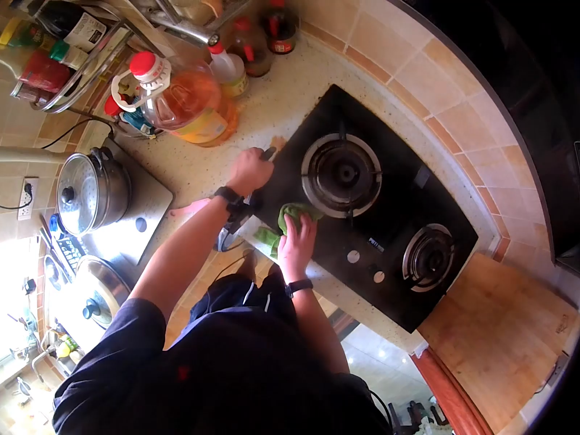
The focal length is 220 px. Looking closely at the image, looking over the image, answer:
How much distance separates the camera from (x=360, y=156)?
1.766 feet

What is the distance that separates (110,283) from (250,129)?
61.1 centimetres

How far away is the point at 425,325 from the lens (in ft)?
2.07

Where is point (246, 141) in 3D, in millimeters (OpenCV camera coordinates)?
(-114, -204, 564)

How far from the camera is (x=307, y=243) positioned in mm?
546

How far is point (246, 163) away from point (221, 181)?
0.17m

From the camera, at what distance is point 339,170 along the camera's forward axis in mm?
540

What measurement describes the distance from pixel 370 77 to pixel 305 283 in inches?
24.06

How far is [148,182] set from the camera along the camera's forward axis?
51.2 cm

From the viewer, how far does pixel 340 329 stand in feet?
4.54

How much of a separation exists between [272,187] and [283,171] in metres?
0.09

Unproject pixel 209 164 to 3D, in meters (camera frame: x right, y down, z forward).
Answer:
(-0.219, -0.145, 0.570)

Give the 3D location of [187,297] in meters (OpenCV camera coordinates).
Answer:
(-0.692, 0.558, 1.348)

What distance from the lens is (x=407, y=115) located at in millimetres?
547

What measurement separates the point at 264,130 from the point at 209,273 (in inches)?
41.90

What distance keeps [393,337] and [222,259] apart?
106.6 cm

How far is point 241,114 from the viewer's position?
55.4 cm

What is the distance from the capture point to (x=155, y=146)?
0.55m
